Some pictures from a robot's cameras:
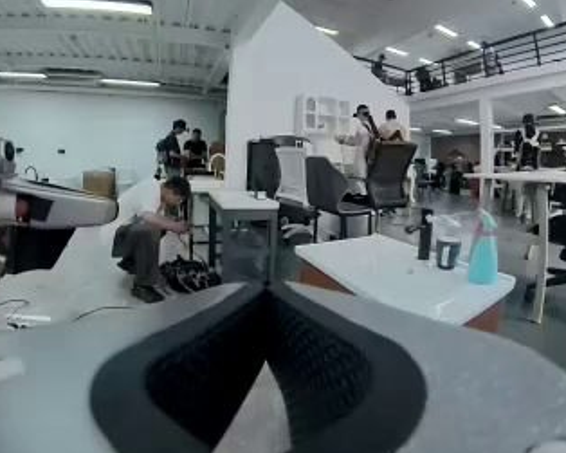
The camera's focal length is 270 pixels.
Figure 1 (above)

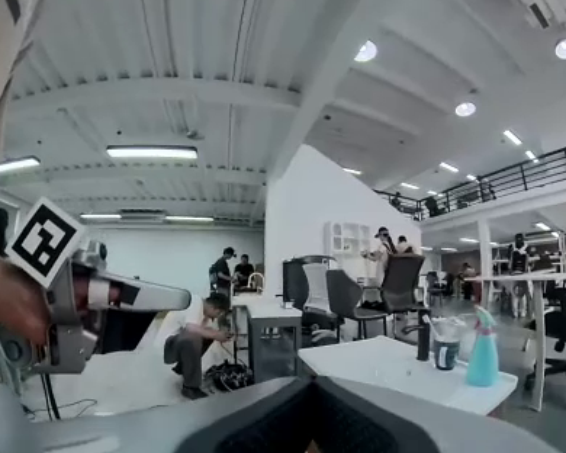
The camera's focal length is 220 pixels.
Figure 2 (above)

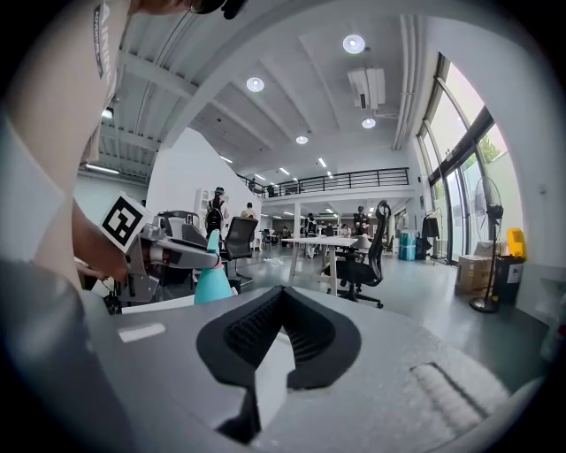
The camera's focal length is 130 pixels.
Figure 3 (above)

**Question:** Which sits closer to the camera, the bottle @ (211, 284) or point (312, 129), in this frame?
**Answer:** bottle @ (211, 284)

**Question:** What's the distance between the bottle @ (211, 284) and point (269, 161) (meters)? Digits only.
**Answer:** 7.94

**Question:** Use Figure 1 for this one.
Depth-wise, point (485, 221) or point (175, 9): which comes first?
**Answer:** point (485, 221)

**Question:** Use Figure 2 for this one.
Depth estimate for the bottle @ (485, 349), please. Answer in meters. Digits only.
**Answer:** 0.34

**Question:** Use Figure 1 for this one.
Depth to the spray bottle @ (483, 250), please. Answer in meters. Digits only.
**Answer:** 0.69

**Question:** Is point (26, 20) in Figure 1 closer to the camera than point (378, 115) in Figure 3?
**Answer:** yes

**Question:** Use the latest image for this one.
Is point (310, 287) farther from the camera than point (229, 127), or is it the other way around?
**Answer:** point (229, 127)

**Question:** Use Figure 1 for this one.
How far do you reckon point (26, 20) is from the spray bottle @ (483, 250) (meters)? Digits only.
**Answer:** 4.85

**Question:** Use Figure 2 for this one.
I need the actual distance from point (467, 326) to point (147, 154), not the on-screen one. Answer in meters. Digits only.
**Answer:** 4.80

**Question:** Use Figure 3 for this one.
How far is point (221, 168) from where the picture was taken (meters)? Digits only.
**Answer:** 3.88

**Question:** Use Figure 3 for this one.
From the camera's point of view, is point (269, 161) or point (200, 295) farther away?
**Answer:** point (269, 161)

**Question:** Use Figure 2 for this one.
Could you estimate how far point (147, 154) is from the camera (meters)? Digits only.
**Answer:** 2.52

